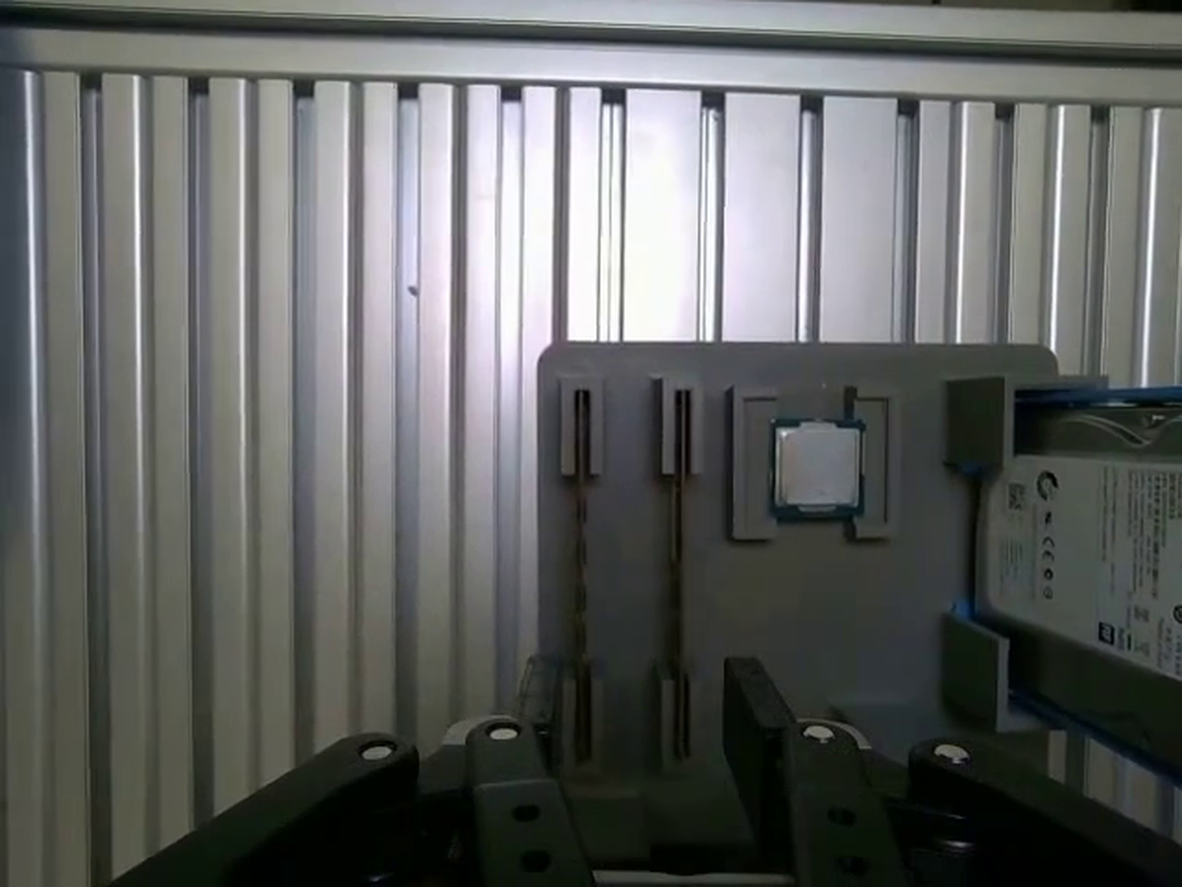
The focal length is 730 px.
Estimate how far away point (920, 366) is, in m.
0.284
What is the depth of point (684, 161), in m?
0.286
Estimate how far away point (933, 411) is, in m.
0.285
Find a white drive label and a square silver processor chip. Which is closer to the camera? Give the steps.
White drive label: at (1081, 546), depth ≈ 22.8 cm
Square silver processor chip: at (819, 453), depth ≈ 27.2 cm
Comparison: 22.8 < 27.2
Closer: white drive label
